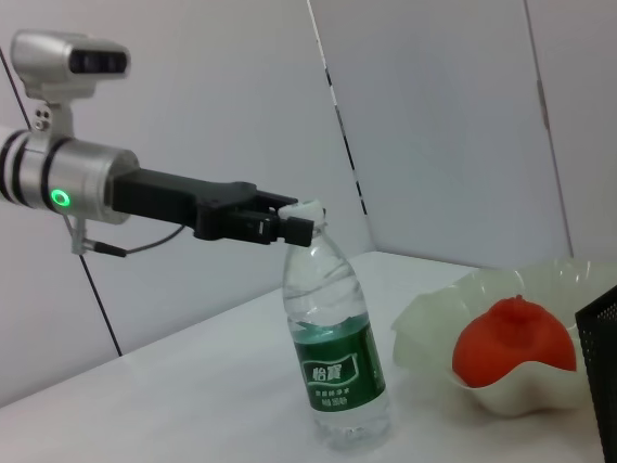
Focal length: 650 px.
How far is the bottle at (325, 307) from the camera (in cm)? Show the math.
True size: about 18.5 cm
Endpoints: (300, 203), (358, 445)
Size in the image = sqrt((358 - 300)^2 + (445 - 203)^2) = 249 px
Depth = focal length * true size / size in the image = 650 * 18.5 / 249 = 48.3 cm
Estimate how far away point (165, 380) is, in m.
0.738
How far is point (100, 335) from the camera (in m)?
0.856
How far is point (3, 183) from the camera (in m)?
0.462
